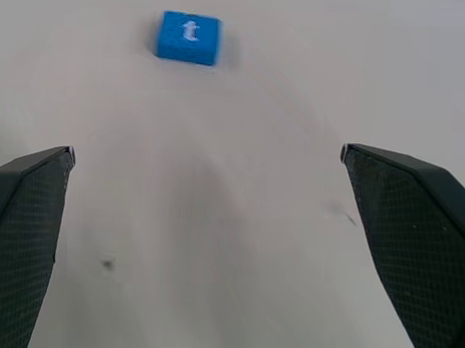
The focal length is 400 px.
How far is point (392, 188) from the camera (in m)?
0.08
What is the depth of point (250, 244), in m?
0.13
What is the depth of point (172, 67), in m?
0.18
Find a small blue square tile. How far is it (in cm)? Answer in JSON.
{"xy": [188, 37], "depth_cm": 18.1}
